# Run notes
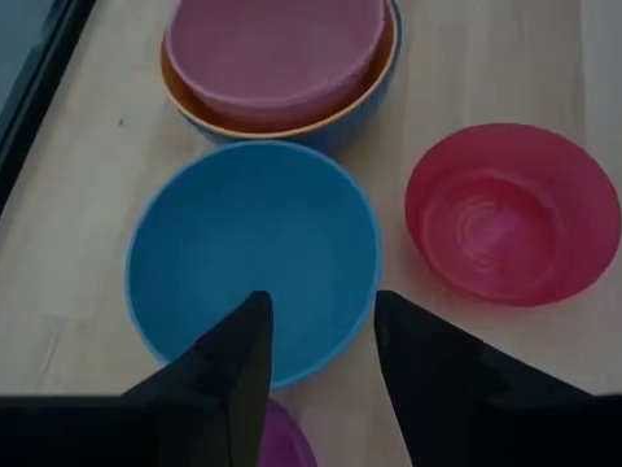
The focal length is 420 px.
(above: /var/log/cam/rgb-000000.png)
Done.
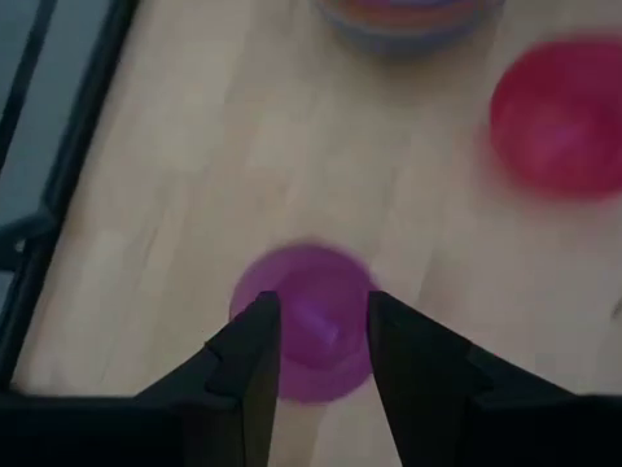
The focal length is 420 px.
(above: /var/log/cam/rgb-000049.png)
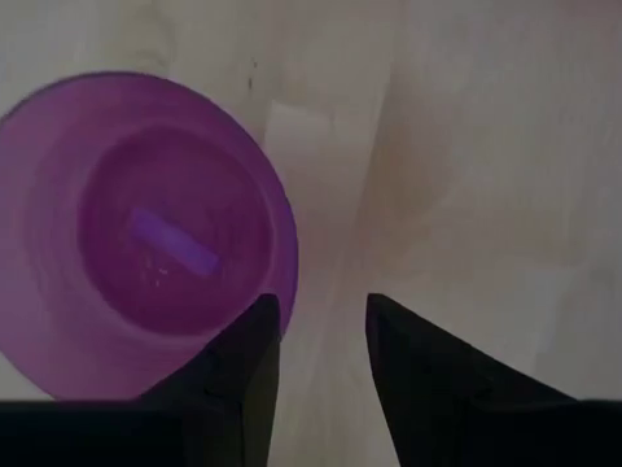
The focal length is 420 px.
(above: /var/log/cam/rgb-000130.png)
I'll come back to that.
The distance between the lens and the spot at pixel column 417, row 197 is 17.2cm.
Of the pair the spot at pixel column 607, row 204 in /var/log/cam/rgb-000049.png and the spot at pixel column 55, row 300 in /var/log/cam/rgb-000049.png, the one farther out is the spot at pixel column 55, row 300 in /var/log/cam/rgb-000049.png.
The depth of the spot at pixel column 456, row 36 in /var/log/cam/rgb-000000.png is 36.9cm.
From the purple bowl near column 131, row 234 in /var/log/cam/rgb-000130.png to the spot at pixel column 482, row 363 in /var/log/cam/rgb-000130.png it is 15.4cm.
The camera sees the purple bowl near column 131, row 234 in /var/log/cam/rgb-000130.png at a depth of 17.9cm.
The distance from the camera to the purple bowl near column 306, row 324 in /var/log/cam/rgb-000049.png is 36.0cm.
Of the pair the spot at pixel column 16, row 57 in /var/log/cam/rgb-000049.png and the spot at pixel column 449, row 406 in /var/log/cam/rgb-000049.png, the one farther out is the spot at pixel column 16, row 57 in /var/log/cam/rgb-000049.png.
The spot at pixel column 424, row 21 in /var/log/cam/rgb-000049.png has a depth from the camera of 30.0cm.
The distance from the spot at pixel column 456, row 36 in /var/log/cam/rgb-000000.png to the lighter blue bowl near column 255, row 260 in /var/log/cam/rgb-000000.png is 25.9cm.
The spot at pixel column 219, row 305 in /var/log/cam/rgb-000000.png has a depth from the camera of 29.3cm.
